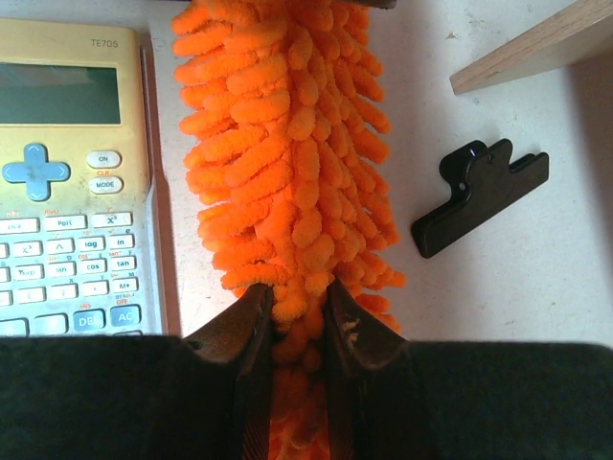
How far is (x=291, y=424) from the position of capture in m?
0.109

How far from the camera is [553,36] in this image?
0.156 metres

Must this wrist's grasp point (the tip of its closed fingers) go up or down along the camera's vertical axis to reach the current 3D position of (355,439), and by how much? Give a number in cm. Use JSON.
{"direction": "down", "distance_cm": 1.9}

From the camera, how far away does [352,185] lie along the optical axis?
5.38 inches

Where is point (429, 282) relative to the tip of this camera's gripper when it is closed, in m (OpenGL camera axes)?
(0.071, -0.009, -0.062)

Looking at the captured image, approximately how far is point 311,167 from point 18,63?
0.390 feet

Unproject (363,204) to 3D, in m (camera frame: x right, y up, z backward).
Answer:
(0.022, 0.011, -0.146)

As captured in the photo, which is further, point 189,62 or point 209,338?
point 189,62

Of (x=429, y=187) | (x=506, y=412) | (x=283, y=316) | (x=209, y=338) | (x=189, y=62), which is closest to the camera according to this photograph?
(x=506, y=412)

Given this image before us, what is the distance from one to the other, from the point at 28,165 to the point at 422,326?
197 mm

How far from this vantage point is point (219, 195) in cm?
12.8

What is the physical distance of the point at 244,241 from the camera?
0.404ft

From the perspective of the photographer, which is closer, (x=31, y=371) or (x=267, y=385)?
(x=31, y=371)

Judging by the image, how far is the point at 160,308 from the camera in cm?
15.5

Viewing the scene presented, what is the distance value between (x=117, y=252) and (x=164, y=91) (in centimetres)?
7.5

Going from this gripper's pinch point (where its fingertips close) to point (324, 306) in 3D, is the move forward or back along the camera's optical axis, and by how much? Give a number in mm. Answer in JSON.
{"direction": "back", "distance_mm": 34}

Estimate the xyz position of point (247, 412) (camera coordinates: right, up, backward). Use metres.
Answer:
(-0.011, -0.035, -0.075)

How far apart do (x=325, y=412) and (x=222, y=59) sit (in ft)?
0.377

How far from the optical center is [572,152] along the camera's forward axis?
244 mm

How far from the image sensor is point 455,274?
0.216m

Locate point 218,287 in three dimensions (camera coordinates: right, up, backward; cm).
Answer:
(-4.0, -2.5, -17.6)

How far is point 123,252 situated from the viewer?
150 millimetres

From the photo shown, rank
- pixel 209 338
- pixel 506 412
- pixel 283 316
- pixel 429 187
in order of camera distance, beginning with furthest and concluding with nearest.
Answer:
1. pixel 429 187
2. pixel 283 316
3. pixel 209 338
4. pixel 506 412

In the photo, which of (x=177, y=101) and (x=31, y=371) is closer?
(x=31, y=371)

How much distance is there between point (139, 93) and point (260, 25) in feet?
0.212

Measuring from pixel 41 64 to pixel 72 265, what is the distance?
0.253 feet

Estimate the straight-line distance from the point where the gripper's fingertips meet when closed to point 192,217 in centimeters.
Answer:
6.1
